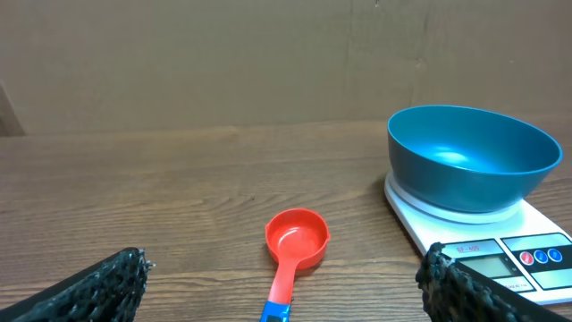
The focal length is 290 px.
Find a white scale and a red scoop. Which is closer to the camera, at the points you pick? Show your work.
White scale: pixel (507, 241), depth ≈ 28.9 cm
Red scoop: pixel (297, 229), depth ≈ 32.1 cm
Compare the depths: 28.9 < 32.1
Closer to the camera: white scale
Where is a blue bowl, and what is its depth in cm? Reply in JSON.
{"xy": [474, 157], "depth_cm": 38.1}
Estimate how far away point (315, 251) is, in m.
0.301
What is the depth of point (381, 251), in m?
0.310
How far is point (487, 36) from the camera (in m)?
0.557
